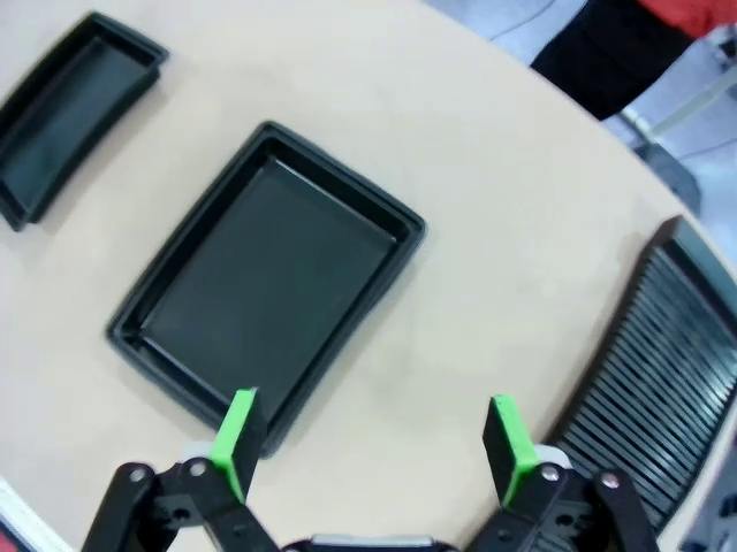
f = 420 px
Camera-to-pixel (425, 28) range?
(A) 18.5 centimeters
(B) 33.6 centimeters
(B) 33.6 centimeters

Is pixel (515, 216) more remote from the camera than pixel (281, 419)?
(A) Yes
(B) No
(A) Yes

Estimate the distance between the camera and pixel (529, 200).
(A) 14.6 centimeters
(B) 21.5 centimeters
(C) 31.8 centimeters
(C) 31.8 centimeters

If I'm looking through this camera, how far away is pixel (286, 306)?
(A) 43.2 centimeters
(B) 28.1 centimeters
(B) 28.1 centimeters

Along the viewing direction, how far away is pixel (310, 261)?
(A) 86.5 centimeters
(B) 150.2 centimeters
(C) 49.9 centimeters
(D) 28.7 centimeters
(D) 28.7 centimeters

What's the camera's distance to pixel (21, 285)?
(A) 17.5 centimeters
(B) 25.5 centimeters
(B) 25.5 centimeters

